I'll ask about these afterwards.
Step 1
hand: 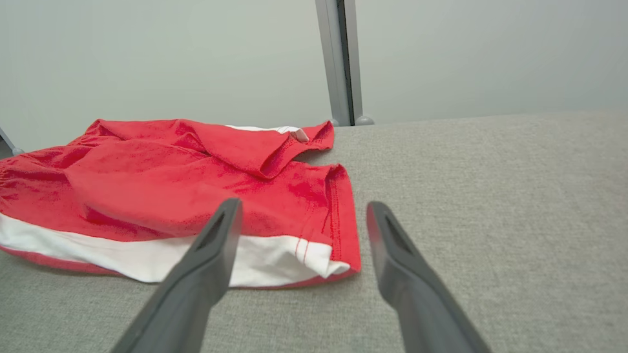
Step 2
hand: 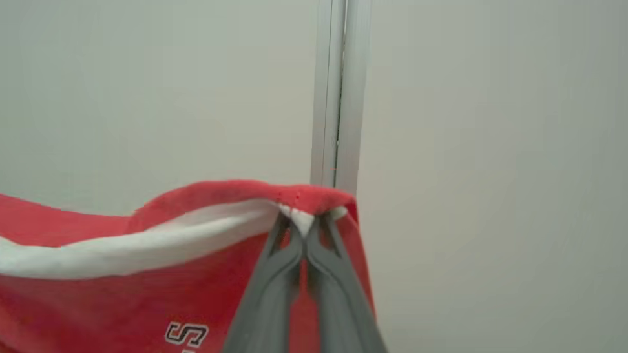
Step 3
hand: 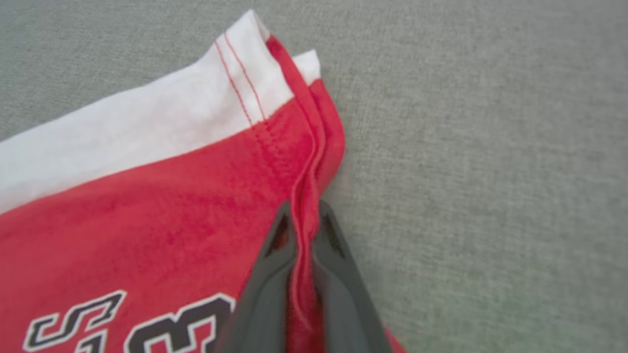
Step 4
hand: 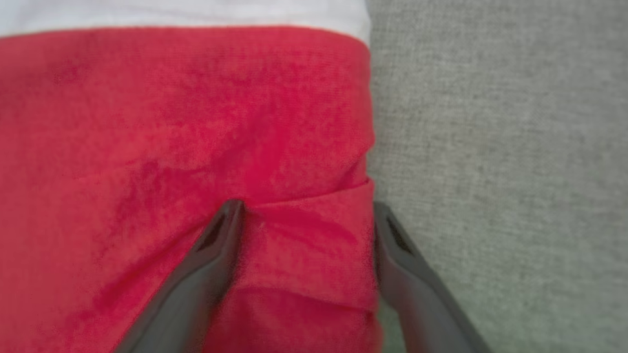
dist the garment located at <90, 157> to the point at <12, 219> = 3.4 centimetres
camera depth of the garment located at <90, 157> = 10.5 centimetres
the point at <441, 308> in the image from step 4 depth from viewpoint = 6.7 centimetres
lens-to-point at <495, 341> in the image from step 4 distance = 8.4 centimetres
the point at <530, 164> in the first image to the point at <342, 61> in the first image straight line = 44.0 centimetres
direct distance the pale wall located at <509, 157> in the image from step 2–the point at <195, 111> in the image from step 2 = 48.3 centimetres
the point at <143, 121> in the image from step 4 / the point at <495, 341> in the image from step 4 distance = 12.7 centimetres
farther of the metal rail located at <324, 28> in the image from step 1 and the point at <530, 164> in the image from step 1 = The metal rail located at <324, 28> in the image from step 1
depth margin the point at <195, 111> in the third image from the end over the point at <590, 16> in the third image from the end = 14.8 centimetres
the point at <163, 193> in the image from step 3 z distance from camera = 9.6 centimetres
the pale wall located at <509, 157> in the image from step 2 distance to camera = 42.2 centimetres
